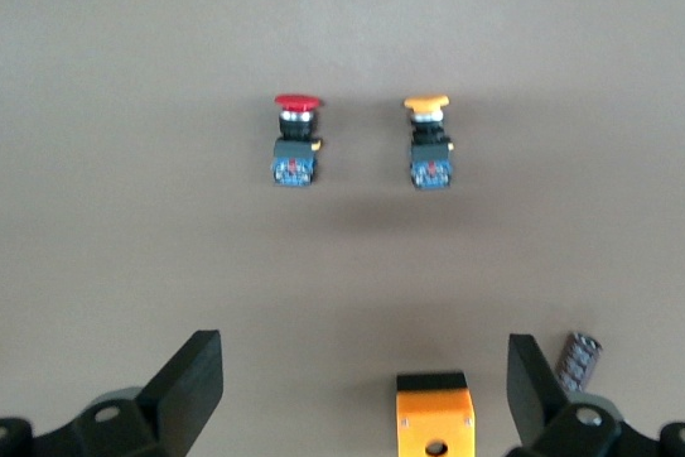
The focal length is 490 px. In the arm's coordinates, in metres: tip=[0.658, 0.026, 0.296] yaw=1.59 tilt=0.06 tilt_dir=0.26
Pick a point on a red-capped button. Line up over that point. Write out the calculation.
Red-capped button: pixel (290, 102)
Going straight down, the gripper lands at: (382, 175)
Offset right in the picture: about -0.076 m
Offset up in the picture: about 0.070 m
Picture right, in the arm's axes = (cos(yaw), sin(yaw)) = (cos(1.59), sin(1.59)) = (-0.019, 1.000)
Picture up, in the arm's axes = (-sin(yaw), cos(yaw)) = (-1.000, -0.019)
Move = offset right * picture right + offset up * picture up = -0.076 * (-0.019, 1.000) + 0.070 * (-1.000, -0.019) = (-0.069, -0.077) m
Target = tip + move = (0.658, 0.026) + (-0.069, -0.077) = (0.589, -0.051) m
Length of the move = sqrt((-0.069)^2 + (-0.077)^2) = 0.103 m
Lined up already (within 0.02 m)? 0.103 >= 0.02, so no
